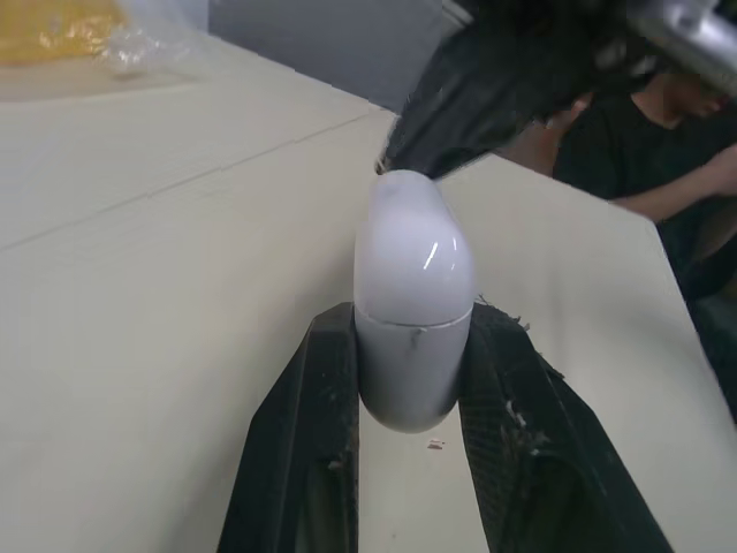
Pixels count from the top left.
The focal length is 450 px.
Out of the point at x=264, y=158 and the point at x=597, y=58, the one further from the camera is the point at x=264, y=158.
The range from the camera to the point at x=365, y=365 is 3 inches.
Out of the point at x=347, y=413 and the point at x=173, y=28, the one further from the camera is the point at x=173, y=28.
